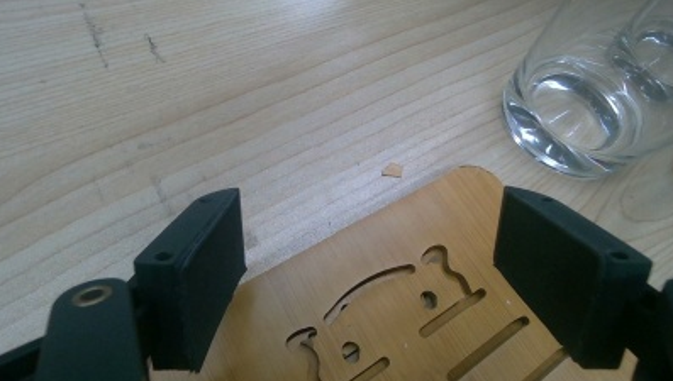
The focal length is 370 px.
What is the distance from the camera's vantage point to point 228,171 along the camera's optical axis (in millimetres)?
142

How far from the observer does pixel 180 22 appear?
0.561ft

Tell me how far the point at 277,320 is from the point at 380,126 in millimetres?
92

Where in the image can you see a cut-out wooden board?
(448,232)

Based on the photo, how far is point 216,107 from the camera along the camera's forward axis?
15.4cm

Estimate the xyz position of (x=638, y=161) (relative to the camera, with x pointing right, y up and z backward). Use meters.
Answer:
(0.145, 0.014, -0.176)

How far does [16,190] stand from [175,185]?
5.3 centimetres

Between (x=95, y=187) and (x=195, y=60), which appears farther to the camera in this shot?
(x=195, y=60)

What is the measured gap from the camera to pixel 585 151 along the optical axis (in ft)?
0.53

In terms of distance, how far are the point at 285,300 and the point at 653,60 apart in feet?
0.71

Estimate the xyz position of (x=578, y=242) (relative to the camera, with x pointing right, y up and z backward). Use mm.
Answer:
(47, -10, -71)

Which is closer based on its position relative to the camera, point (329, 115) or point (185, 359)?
point (185, 359)

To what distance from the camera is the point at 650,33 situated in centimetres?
19.1

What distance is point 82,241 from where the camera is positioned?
124mm

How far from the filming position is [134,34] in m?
0.16

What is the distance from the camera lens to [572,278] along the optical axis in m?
0.07

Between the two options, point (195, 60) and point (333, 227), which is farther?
point (195, 60)

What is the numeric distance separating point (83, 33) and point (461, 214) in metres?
0.18
